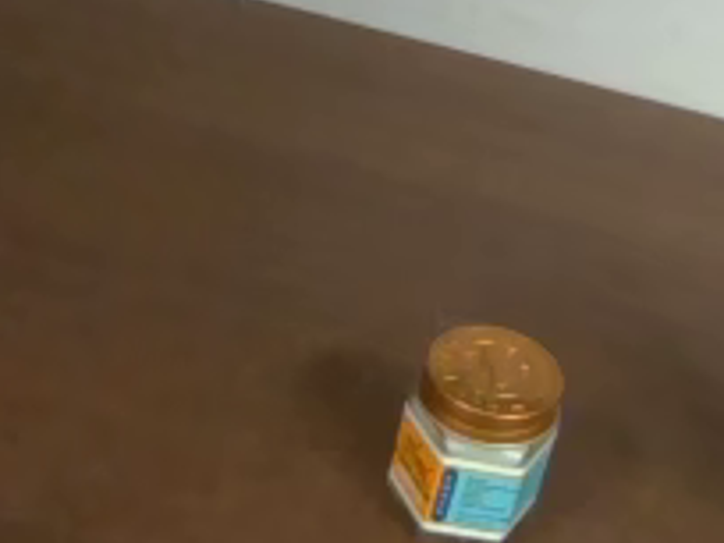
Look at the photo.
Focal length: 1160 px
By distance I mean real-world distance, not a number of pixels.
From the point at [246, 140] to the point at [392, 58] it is 12.9 centimeters.
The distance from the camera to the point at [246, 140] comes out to 50.3 centimeters.
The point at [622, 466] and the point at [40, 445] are 17.6 centimeters apart.
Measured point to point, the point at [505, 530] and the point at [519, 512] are 0.6 centimeters apart.
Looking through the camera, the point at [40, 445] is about 34.1 centimeters away.
